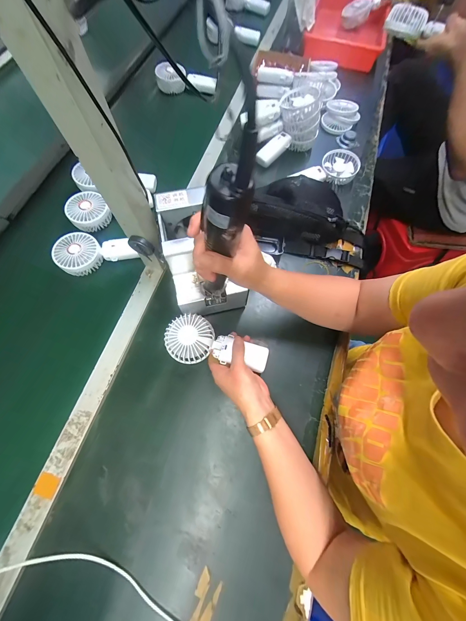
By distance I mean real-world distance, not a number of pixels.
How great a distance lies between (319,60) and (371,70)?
0.714ft

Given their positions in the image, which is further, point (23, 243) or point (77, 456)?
point (23, 243)

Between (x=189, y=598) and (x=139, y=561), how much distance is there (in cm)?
8.3

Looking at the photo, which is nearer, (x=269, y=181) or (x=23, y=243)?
(x=269, y=181)

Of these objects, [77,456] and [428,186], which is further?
[428,186]

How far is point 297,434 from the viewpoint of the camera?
414 mm

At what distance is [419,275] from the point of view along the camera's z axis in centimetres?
29.6

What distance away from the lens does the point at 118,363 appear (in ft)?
1.445

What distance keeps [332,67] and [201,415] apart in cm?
97.6

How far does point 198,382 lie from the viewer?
450 mm

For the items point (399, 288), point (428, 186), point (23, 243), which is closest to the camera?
point (399, 288)

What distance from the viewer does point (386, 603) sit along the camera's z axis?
0.192m

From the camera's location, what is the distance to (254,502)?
0.370 metres

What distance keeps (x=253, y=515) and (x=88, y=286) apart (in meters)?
0.733

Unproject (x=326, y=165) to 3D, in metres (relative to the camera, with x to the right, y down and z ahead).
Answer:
(0.227, -0.354, 0.582)

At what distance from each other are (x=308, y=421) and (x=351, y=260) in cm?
34.0

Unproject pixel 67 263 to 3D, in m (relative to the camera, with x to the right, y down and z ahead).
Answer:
(-0.327, -0.093, 0.474)

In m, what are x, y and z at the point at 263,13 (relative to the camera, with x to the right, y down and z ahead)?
(0.107, -1.036, 0.834)

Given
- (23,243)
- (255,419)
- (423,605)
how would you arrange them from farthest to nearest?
1. (23,243)
2. (255,419)
3. (423,605)

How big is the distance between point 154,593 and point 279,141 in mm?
873

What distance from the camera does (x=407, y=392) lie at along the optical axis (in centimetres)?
26.4

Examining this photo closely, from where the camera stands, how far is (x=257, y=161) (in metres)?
0.584

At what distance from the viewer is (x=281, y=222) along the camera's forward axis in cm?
49.5
